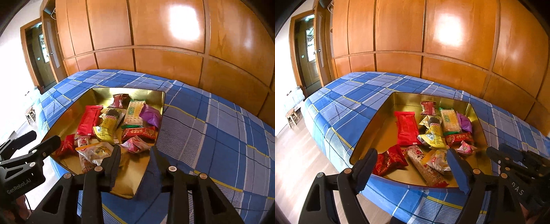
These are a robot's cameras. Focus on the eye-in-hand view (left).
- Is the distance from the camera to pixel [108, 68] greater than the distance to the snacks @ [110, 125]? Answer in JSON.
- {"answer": true}
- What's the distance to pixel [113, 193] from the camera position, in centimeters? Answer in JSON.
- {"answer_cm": 11.1}
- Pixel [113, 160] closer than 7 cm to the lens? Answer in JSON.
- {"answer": false}
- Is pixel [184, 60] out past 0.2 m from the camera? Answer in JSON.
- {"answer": true}
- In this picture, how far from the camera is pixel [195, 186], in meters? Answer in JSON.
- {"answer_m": 0.060}
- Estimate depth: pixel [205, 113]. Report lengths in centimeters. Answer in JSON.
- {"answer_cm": 28.5}
